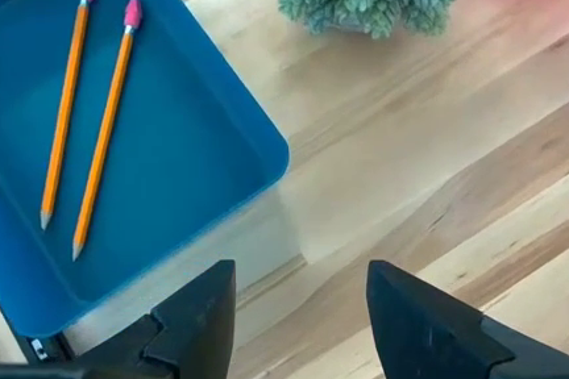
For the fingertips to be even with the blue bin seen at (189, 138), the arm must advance 22 cm.
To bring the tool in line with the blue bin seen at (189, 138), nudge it left.
